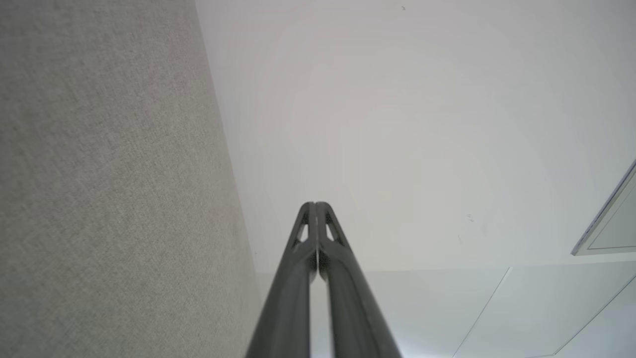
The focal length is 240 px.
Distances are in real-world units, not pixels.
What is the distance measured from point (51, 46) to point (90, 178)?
7.7cm

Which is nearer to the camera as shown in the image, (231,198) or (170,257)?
(170,257)

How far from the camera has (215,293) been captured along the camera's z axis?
313 millimetres

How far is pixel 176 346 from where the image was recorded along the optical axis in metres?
0.230

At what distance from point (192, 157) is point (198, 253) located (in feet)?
0.353

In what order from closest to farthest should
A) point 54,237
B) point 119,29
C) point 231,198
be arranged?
point 54,237 → point 119,29 → point 231,198

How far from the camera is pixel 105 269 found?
15.9 cm

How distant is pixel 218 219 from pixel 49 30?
25.1cm

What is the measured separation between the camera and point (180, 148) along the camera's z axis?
246 millimetres

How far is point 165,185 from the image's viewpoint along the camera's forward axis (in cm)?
22.0

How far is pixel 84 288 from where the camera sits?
145 millimetres

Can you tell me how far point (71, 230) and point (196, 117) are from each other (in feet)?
0.567

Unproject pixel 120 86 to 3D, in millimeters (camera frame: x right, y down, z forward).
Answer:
(-143, -62, 173)

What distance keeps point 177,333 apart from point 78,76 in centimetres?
23.3

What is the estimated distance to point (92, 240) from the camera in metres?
0.151

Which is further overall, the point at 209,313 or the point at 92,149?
the point at 209,313

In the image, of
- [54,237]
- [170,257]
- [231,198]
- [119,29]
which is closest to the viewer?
[54,237]

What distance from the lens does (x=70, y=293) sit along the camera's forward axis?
13.6 centimetres

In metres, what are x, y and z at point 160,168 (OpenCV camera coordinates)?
(-0.138, -0.003, 0.214)

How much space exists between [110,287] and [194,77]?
220 mm

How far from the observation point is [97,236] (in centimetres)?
15.4

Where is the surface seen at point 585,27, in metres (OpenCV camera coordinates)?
(0.465, -0.251, 0.391)

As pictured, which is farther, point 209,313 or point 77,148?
point 209,313
